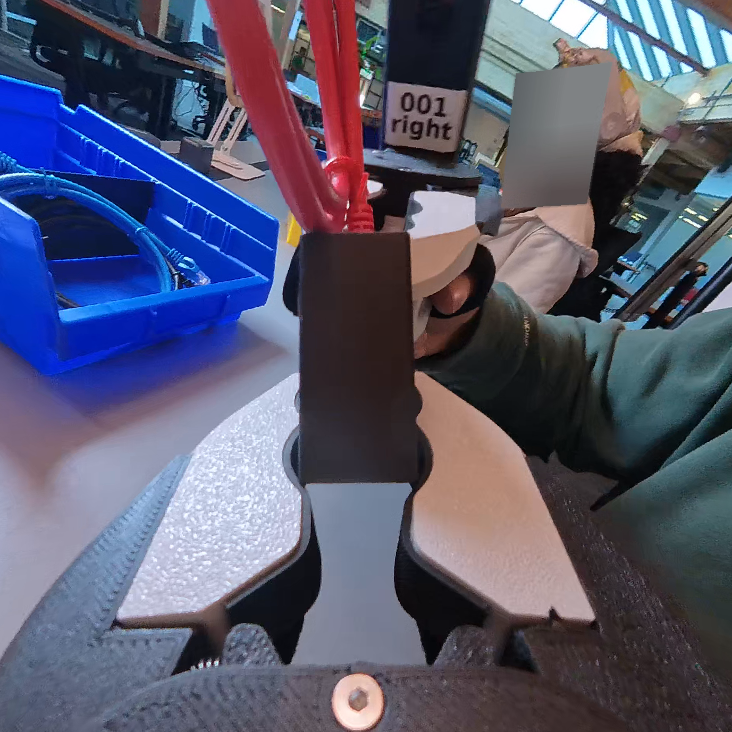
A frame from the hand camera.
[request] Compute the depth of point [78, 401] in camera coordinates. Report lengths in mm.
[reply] 262
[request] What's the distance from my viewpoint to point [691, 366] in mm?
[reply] 350
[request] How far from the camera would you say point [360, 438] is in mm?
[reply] 87
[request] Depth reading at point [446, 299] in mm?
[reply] 210
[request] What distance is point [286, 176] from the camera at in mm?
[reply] 87
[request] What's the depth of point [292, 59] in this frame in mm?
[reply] 5354
